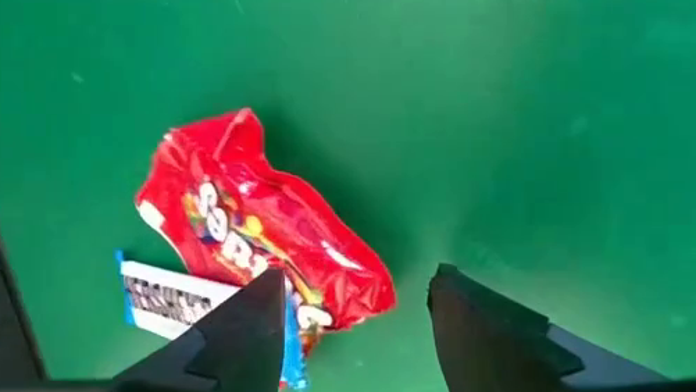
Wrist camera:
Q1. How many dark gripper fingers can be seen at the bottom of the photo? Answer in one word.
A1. Two

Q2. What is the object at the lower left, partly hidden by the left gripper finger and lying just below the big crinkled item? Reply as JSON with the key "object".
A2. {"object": "Hershey's bar in a white and blue wrapper"}

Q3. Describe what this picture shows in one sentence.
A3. A gripper with two dark fingers is held over a green surface where a shiny red candy bag lies next to a white and blue Hershey's bar.

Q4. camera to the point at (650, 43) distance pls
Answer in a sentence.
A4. Seen from the camera, the point at (650, 43) lies at a depth of 0.090 meters.

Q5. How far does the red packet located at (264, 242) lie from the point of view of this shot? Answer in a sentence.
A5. The distance from the camera to the red packet located at (264, 242) is 0.121 meters.

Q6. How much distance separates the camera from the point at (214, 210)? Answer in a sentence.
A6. The distance between the lens and the point at (214, 210) is 0.126 meters.

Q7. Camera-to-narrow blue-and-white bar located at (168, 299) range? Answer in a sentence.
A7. The distance from the camera to the narrow blue-and-white bar located at (168, 299) is 0.161 meters.

